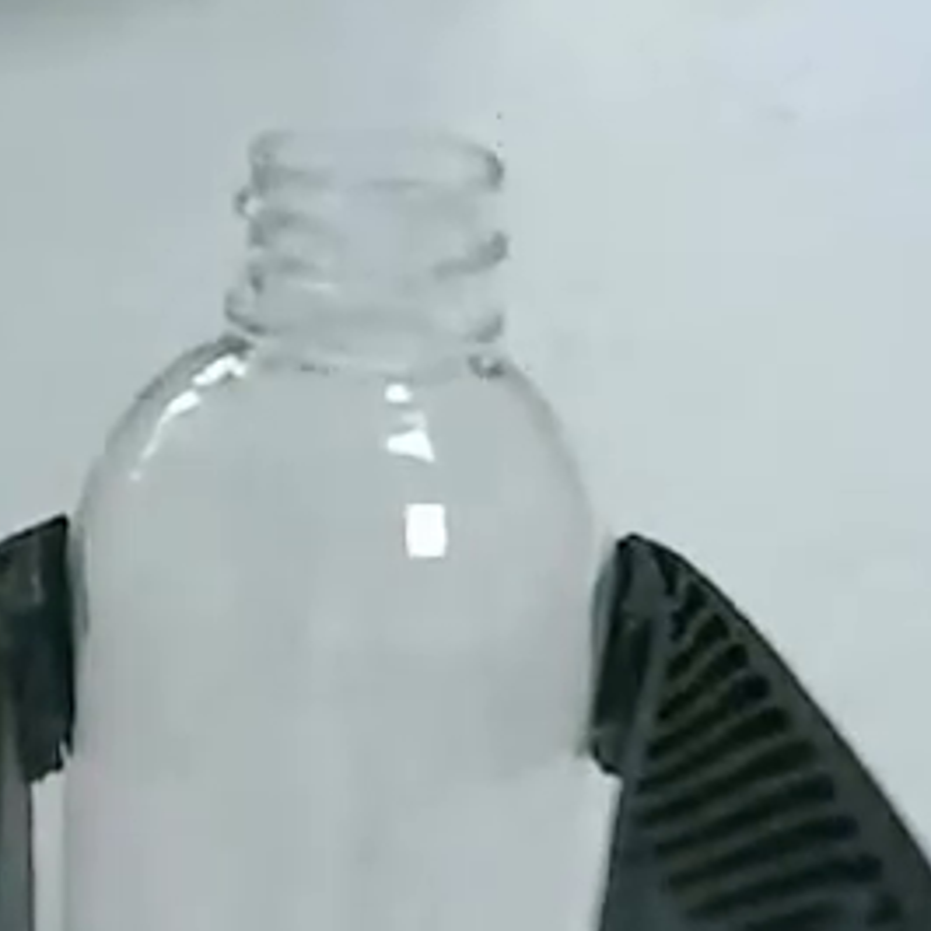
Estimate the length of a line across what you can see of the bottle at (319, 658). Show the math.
Real span ≈ 4.1 cm
Edges: (80, 656), (591, 662)
Span in the image = √((591 - 80)² + (662 - 656)²) = 511 px
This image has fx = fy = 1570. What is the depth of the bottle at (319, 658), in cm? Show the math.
Depth = focal length × real span / span in the image = 1570 × 4.1 / 511 = 12.6 cm
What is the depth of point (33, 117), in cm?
40.0
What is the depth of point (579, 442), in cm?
31.8
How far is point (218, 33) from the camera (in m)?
0.43
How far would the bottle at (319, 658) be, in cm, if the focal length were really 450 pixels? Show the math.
Depth = focal length × real span / span in the image = 450 × 4.1 / 511 = 3.6 cm
